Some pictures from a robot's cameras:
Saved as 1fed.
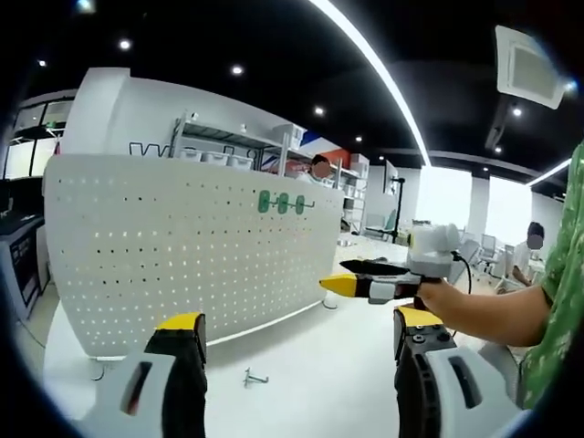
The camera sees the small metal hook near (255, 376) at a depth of 0.28 metres.
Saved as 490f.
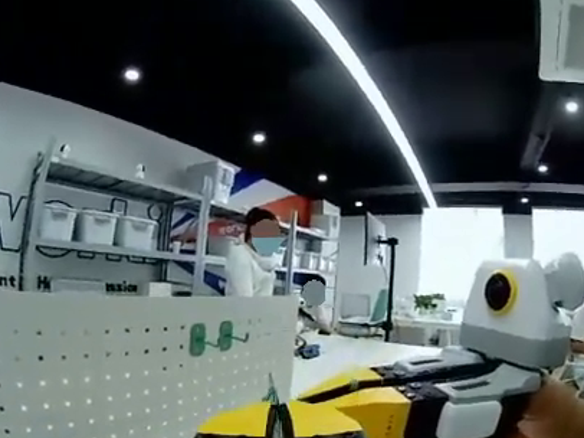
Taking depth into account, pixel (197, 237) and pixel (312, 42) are 1.95 metres apart.
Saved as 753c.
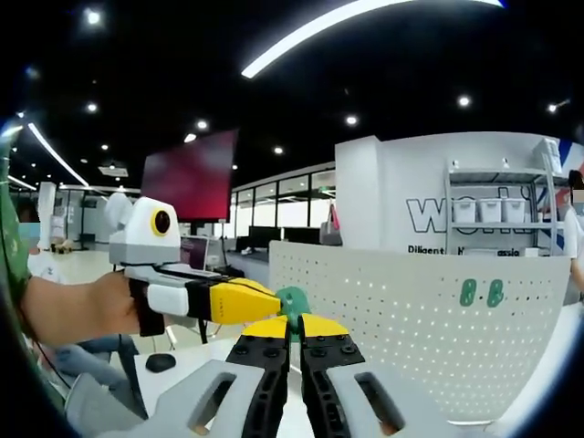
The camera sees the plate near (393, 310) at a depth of 0.28 metres.
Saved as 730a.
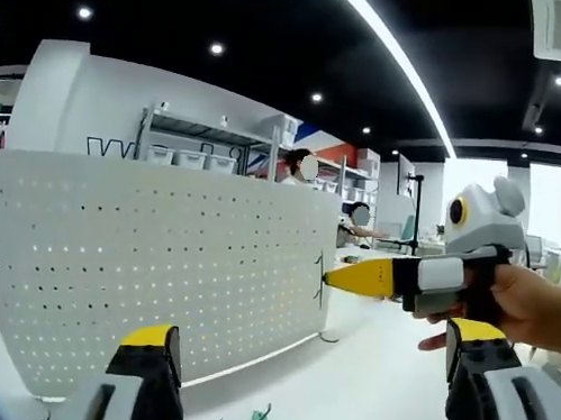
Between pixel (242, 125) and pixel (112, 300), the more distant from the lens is pixel (242, 125).
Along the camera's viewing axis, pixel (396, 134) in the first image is 3.83 metres out.
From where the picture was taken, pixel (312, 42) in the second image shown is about 2.21 metres away.
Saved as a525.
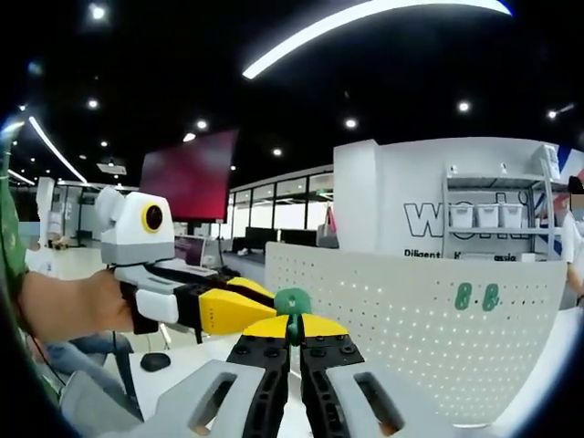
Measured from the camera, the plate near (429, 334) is 0.22 metres away.
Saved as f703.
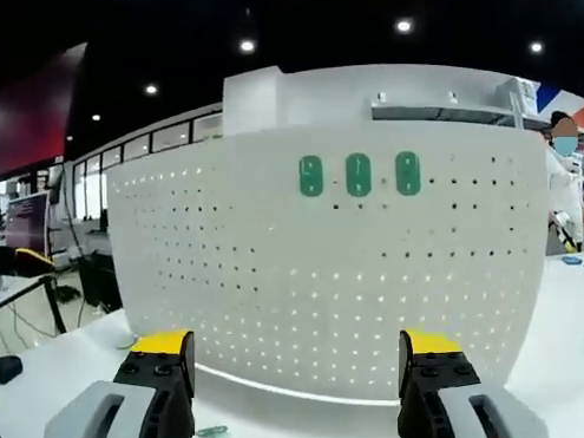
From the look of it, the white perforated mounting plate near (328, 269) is 0.27 metres from the camera.
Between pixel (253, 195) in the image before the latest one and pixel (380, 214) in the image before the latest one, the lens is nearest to pixel (380, 214) in the image before the latest one.
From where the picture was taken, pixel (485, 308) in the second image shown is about 0.16 metres away.
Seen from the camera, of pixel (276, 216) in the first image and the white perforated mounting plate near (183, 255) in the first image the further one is pixel (276, 216) in the first image.
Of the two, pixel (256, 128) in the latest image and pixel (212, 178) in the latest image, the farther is pixel (256, 128) in the latest image.
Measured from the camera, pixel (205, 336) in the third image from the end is 0.35 metres away.
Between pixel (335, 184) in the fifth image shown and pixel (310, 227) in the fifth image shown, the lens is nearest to pixel (335, 184) in the fifth image shown.
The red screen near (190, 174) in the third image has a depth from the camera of 0.67 metres.
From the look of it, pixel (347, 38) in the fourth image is 2.04 metres from the camera.
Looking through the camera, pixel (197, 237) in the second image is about 2.57 metres away.
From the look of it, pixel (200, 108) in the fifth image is 2.54 metres from the camera.
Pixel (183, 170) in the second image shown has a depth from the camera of 3.30 metres.
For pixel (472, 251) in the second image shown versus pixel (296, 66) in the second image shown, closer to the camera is pixel (296, 66) in the second image shown.
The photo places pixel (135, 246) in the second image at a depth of 2.10 metres.
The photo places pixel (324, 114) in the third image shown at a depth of 2.83 metres.
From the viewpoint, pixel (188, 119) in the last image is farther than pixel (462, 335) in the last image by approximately 3.53 metres.
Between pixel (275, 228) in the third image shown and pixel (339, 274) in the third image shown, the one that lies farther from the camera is pixel (275, 228) in the third image shown.
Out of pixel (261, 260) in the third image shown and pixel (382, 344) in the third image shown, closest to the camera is pixel (382, 344) in the third image shown.
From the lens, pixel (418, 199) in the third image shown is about 2.23 metres away.
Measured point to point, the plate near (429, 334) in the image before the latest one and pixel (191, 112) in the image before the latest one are 3.78 metres apart.
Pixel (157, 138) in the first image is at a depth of 1.84 metres.
